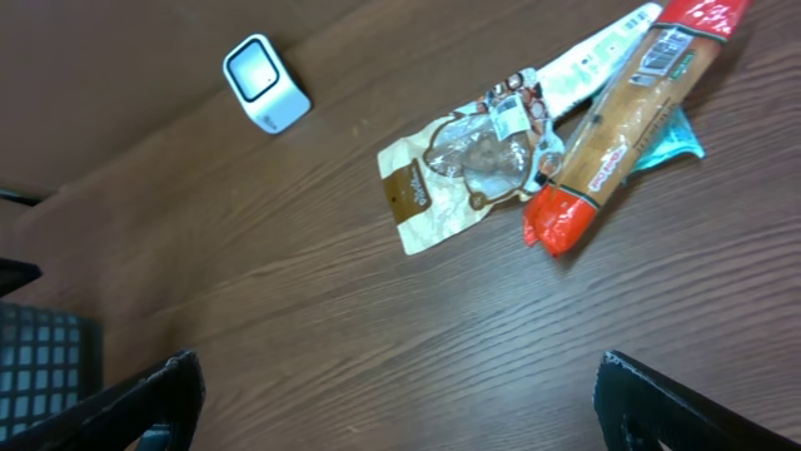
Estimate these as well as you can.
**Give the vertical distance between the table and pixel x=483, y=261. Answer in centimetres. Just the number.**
0.0

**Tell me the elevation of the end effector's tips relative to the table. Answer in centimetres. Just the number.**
38.0

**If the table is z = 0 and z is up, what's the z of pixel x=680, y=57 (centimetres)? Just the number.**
7.7

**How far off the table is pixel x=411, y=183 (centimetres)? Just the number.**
1.6

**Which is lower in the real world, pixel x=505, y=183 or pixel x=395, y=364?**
pixel x=395, y=364

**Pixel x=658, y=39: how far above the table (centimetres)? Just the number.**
7.5

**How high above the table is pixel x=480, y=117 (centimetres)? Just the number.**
3.1

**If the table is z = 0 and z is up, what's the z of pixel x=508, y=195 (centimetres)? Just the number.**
1.8

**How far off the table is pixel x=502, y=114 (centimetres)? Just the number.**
3.9

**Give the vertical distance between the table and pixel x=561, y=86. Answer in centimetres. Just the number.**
3.1

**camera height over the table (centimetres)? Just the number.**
47.1

